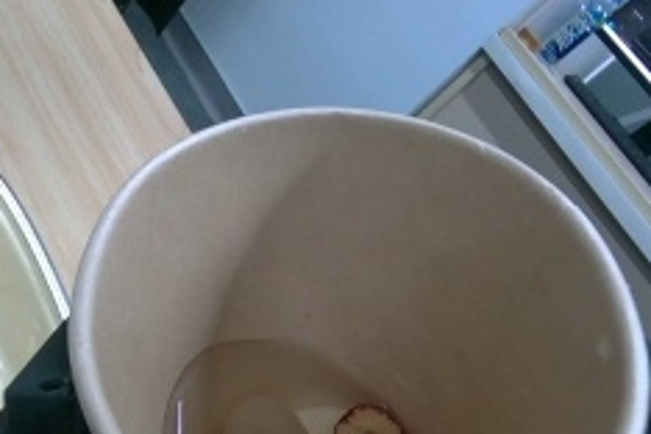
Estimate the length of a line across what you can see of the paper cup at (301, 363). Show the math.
Real size ≈ 6.6 cm
Edge pixels: (73, 363), (646, 363)
Size in the image = 646 − 73 = 573 px
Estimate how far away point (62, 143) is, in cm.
38.5
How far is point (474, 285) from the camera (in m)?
0.103
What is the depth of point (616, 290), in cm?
7.6
